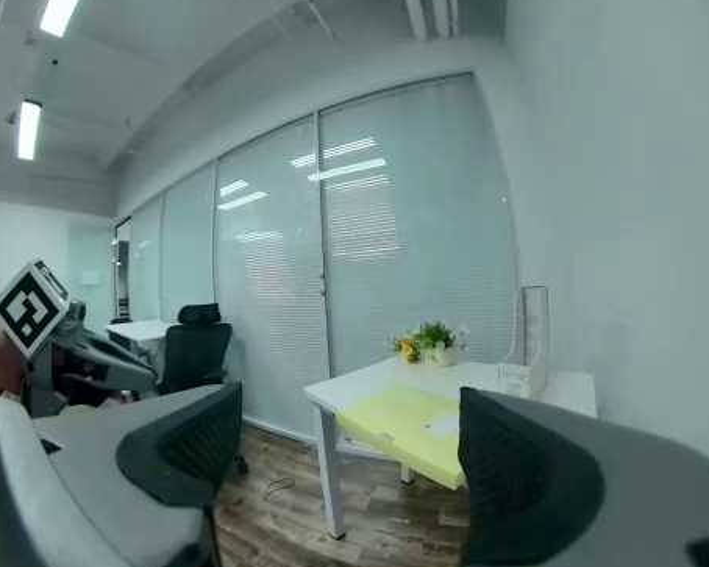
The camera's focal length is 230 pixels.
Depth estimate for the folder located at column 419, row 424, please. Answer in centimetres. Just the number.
47.3
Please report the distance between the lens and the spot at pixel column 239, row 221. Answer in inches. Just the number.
71.4
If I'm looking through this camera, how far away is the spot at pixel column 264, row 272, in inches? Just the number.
66.5
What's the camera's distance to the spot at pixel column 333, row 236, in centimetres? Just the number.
149.3
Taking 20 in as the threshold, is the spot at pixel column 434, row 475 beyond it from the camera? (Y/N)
N
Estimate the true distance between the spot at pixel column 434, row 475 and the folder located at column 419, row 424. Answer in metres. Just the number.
0.139
